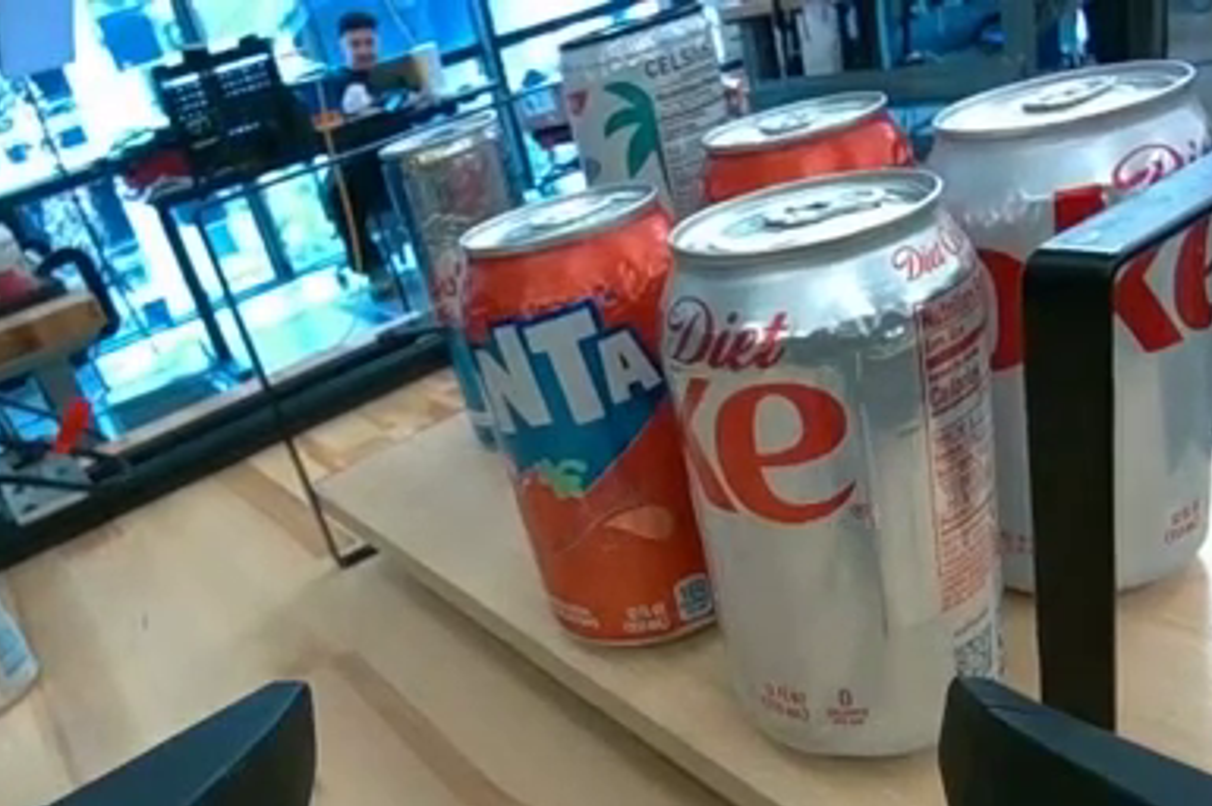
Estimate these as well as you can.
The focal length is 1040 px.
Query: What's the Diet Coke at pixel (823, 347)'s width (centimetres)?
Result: About 6.1 cm.
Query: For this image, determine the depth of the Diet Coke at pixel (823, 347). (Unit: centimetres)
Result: About 19.1 cm.
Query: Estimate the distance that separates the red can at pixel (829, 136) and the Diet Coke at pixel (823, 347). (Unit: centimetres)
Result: About 11.0 cm.
